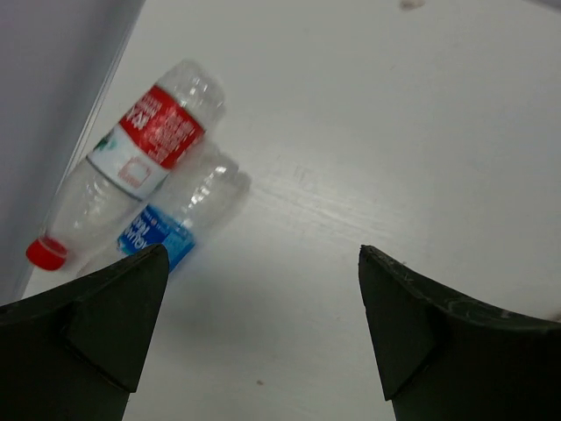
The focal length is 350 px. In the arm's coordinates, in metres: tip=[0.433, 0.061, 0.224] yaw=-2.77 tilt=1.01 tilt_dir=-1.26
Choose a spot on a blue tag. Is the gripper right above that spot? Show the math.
Blue tag: pixel (152, 227)
Where the gripper would land: (252, 255)
Error right in the picture ≈ -0.085 m
Error up in the picture ≈ 0.024 m
Picture right, in the arm's axes = (cos(yaw), sin(yaw)) = (cos(-2.77), sin(-2.77)) = (-0.932, -0.363)
Picture up, in the arm's axes = (-sin(yaw), cos(yaw)) = (0.363, -0.932)
Move = error right · picture right + error up · picture up = -0.085 · (-0.932, -0.363) + 0.024 · (0.363, -0.932) = (0.088, 0.008) m
New position = tip + move = (0.433, 0.061) + (0.088, 0.008) = (0.521, 0.069) m
Length of the move = √(0.088² + 0.008²) = 0.088 m
Lined up (within 0.02 m)? 0.088 ≥ 0.02, so no
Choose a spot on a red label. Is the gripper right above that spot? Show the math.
Red label: pixel (162, 129)
Where the gripper would land: (252, 255)
Error right in the picture ≈ -0.080 m
Error up in the picture ≈ 0.107 m
Picture right, in the arm's axes = (cos(yaw), sin(yaw)) = (cos(-2.77), sin(-2.77)) = (-0.932, -0.363)
Picture up, in the arm's axes = (-sin(yaw), cos(yaw)) = (0.363, -0.932)
Move = error right · picture right + error up · picture up = -0.080 · (-0.932, -0.363) + 0.107 · (0.363, -0.932) = (0.113, -0.071) m
New position = tip + move = (0.433, 0.061) + (0.113, -0.071) = (0.546, -0.010) m
Length of the move = √(0.113² + (-0.071)²) = 0.133 m
Lined up (within 0.02 m)? 0.133 ≥ 0.02, so no
